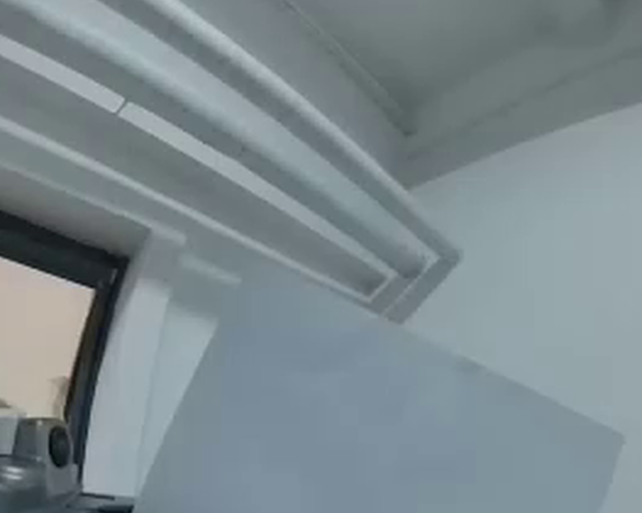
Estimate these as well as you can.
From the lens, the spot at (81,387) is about 1182 millimetres away.
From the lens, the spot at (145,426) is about 1045 millimetres away.
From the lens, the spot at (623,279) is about 1007 millimetres away.
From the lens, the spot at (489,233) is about 1526 millimetres away.
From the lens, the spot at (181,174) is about 1440 millimetres away.
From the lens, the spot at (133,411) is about 1014 millimetres away.
